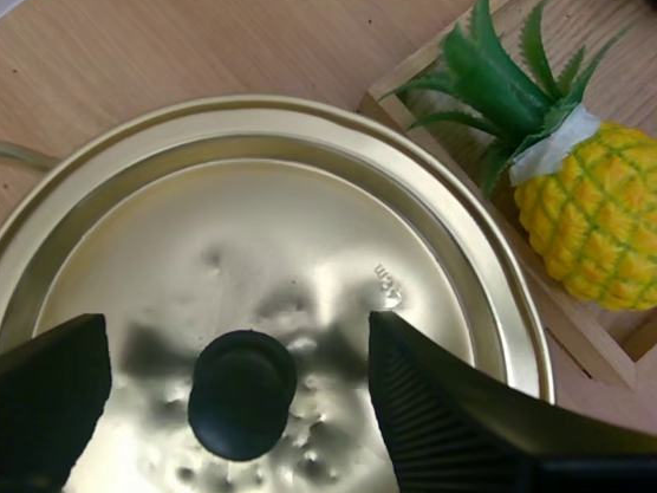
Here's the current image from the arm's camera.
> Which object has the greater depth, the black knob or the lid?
lid
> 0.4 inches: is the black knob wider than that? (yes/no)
yes
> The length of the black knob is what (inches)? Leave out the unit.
1.3
